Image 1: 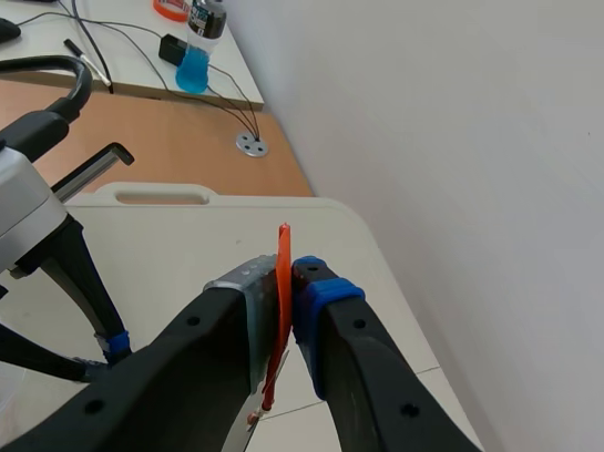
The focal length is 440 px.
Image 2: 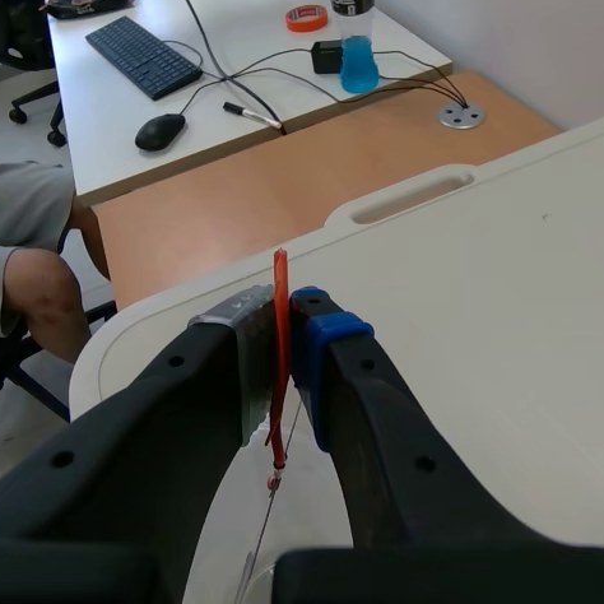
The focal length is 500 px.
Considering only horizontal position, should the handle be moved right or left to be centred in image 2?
left
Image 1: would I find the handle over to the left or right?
left
